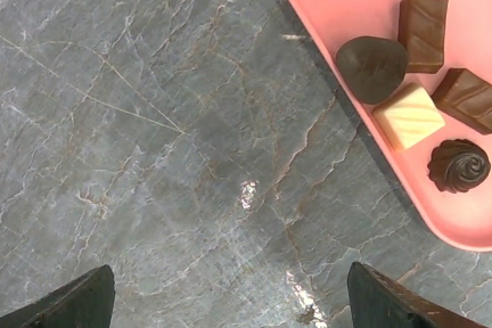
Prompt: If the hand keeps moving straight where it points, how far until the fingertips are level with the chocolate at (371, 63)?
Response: 0.113 meters forward.

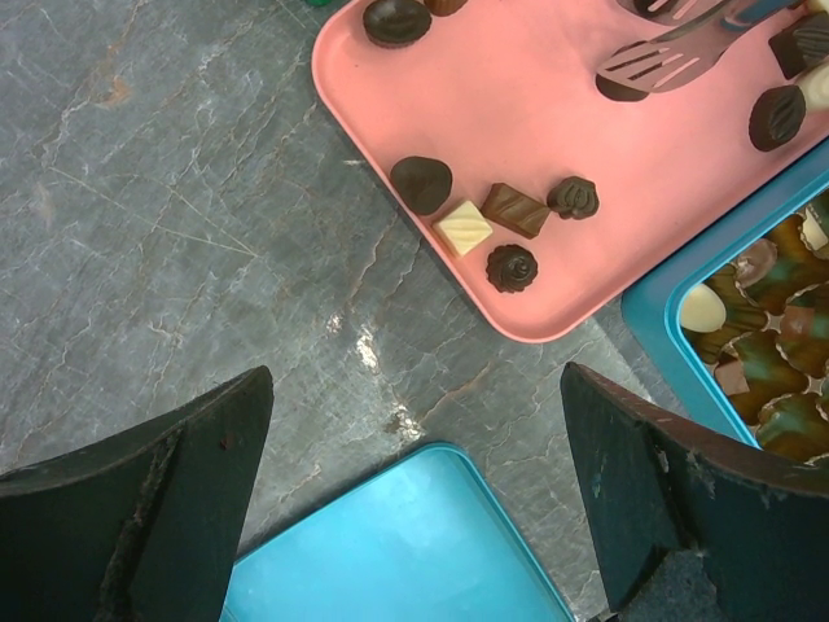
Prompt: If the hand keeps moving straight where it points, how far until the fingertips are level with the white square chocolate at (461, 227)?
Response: 0.137 meters forward.

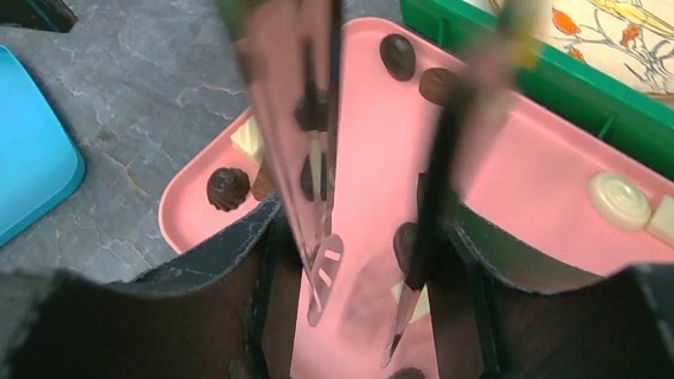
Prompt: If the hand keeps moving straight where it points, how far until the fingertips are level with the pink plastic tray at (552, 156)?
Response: 0.093 meters forward.

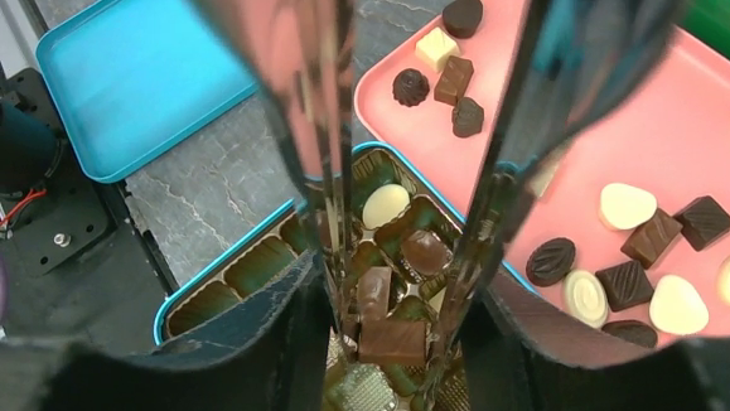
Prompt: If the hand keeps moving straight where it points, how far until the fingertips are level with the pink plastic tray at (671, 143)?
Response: 0.158 meters forward.

